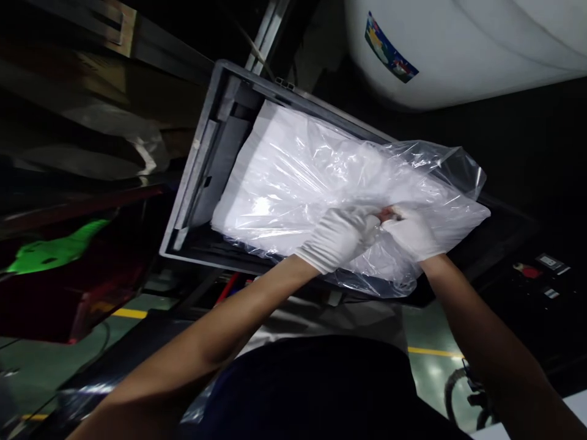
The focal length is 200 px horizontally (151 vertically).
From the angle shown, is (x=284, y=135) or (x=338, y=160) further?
(x=284, y=135)

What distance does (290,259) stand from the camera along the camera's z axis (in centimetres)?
30.1

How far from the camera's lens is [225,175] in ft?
1.236

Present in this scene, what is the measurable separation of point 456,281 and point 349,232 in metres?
0.175

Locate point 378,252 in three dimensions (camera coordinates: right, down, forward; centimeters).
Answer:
(14.9, 7.9, 33.7)

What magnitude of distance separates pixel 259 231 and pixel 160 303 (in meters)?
1.959

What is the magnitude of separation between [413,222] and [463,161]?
0.138 metres

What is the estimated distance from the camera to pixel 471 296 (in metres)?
0.210

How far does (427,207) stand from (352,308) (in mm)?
357

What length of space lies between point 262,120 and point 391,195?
25.3cm

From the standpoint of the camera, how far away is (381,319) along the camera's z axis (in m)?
0.426

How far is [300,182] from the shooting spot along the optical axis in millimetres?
342

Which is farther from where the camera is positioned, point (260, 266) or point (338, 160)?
point (260, 266)

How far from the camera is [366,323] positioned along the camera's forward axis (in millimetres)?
424

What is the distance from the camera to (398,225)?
0.285 meters

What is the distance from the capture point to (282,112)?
30.5 cm

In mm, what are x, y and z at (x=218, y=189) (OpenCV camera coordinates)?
(-110, -66, 389)

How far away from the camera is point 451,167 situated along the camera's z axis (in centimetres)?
22.6

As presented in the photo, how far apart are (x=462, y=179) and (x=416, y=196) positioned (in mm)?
92

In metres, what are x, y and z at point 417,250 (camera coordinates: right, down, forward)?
(0.173, 0.059, 0.248)

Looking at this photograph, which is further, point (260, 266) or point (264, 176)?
point (260, 266)
